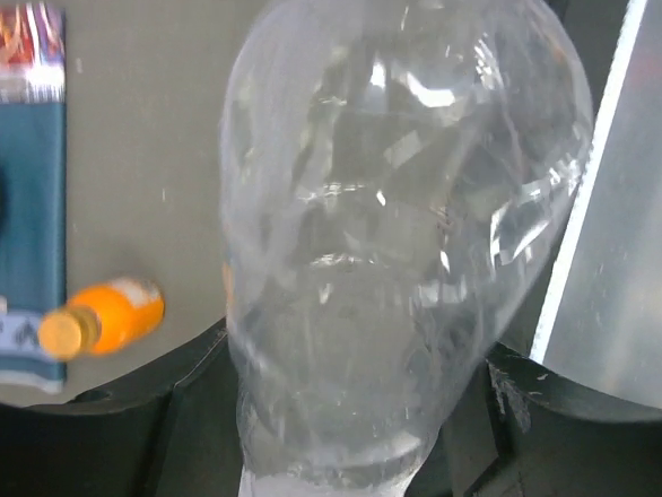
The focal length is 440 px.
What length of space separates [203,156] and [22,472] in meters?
0.438

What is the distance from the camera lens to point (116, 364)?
486mm

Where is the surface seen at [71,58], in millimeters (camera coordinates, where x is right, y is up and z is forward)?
(-269, 197, 464)

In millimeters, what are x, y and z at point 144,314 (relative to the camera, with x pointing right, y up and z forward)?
(-182, -65, 432)

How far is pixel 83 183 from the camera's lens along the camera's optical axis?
474 millimetres

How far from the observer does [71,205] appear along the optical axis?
478mm

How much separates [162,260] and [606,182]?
45.0 centimetres

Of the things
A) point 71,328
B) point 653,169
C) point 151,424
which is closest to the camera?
point 151,424

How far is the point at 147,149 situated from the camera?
1.518ft

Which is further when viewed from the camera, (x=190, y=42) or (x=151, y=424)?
(x=190, y=42)

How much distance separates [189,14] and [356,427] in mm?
463

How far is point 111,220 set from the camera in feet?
1.554

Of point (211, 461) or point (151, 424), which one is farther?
point (211, 461)

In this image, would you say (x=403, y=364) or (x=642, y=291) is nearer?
(x=403, y=364)

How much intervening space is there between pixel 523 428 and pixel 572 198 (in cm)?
39.5

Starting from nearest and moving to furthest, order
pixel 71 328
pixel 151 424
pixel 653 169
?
pixel 151 424 < pixel 71 328 < pixel 653 169

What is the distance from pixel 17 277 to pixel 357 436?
0.513m

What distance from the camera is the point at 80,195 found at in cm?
47.6

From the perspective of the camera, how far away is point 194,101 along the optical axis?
45.3cm

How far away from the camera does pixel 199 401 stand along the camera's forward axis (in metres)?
0.088

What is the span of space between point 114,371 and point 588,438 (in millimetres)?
522

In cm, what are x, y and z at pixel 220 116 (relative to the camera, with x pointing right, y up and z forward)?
(-11.1, 13.3, 45.2)

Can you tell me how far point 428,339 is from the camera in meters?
0.111
